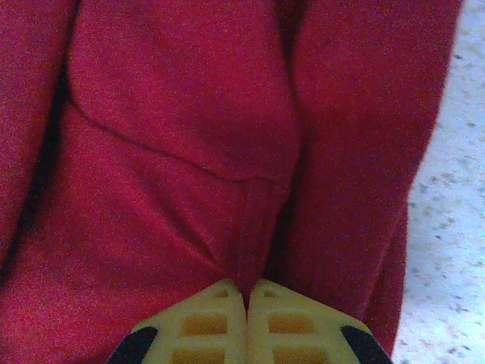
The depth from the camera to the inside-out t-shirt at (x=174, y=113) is 4.2 inches.
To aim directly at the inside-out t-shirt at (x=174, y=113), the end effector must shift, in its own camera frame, up.
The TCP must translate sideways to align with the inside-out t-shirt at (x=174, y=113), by 1.0 inches to the left.
